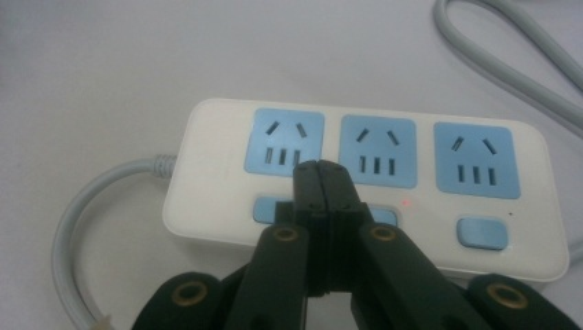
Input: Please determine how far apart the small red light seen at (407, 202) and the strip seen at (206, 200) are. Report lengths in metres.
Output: 0.086 metres
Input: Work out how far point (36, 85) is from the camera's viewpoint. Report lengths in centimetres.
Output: 19.9 centimetres
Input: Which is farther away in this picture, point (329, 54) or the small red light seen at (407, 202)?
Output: point (329, 54)
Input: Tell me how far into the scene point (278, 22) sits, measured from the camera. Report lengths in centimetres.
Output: 20.6 centimetres
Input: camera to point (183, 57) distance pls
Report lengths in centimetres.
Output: 20.0 centimetres
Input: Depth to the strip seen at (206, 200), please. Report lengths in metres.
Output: 0.131 metres
